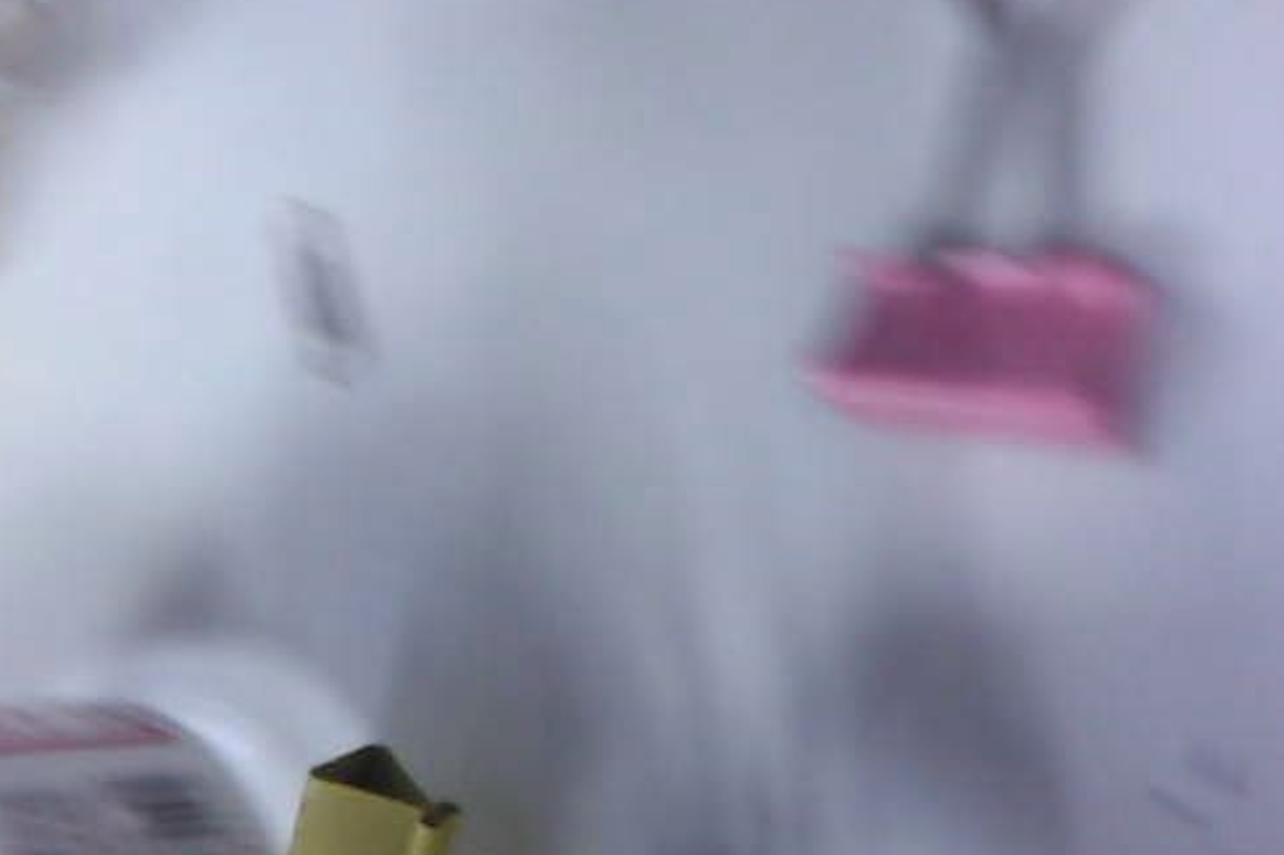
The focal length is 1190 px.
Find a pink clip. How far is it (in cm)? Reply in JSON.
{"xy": [972, 343], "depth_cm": 10.7}
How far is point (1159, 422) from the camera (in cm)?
10.5
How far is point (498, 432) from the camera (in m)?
0.15
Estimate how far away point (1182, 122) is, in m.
0.11
